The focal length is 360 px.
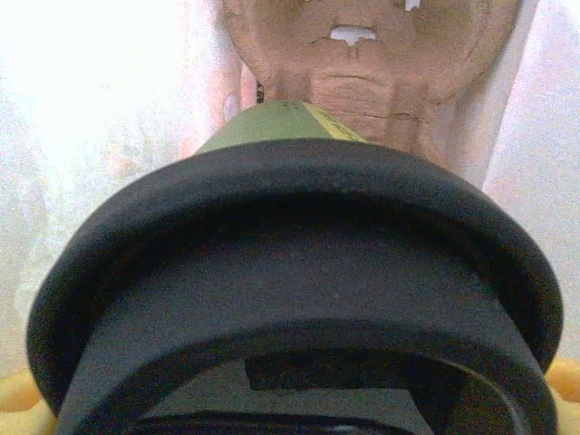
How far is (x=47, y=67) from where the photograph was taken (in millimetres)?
185

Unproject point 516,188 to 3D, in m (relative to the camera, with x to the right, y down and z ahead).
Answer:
(0.122, -0.016, 0.192)

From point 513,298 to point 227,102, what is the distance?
16.0cm

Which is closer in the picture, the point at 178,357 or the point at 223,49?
the point at 178,357

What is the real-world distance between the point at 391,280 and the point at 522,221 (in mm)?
192

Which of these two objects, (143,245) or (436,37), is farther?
(436,37)

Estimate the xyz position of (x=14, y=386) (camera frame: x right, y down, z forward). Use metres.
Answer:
(-0.054, 0.033, 0.068)

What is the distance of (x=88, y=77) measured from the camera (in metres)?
0.185

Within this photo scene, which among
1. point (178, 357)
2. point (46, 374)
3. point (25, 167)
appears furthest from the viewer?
point (25, 167)

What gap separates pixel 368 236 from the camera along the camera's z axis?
0.051m

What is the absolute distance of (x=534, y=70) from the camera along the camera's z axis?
171 millimetres

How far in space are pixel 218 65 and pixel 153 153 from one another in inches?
2.39

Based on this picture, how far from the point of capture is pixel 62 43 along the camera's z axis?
0.590 feet

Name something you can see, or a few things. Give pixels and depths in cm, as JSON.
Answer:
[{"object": "brown moulded cardboard carrier", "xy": [362, 54], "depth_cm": 16.3}, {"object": "takeout coffee", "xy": [290, 263], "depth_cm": 4.6}]

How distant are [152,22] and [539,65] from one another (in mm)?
191

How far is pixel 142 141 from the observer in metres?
0.196

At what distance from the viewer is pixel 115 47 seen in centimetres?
17.9

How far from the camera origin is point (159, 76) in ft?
0.600
